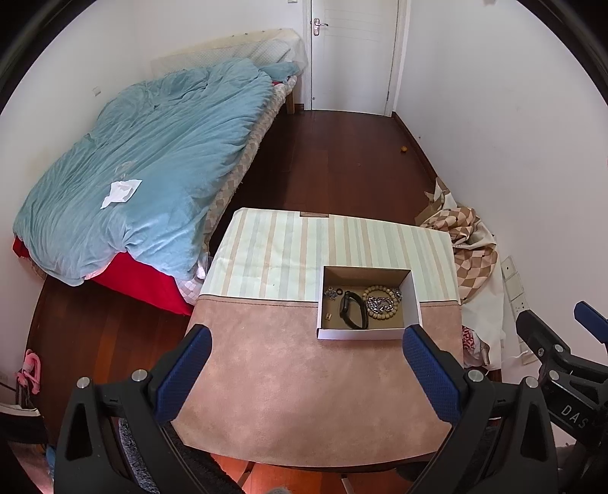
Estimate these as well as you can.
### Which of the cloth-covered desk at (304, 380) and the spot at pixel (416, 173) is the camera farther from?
the spot at pixel (416, 173)

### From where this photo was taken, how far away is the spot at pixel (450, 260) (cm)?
51.5 cm

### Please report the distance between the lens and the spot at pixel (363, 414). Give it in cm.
33.2 cm

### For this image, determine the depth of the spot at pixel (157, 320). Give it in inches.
33.8 in

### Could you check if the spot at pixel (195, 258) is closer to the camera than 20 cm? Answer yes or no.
no

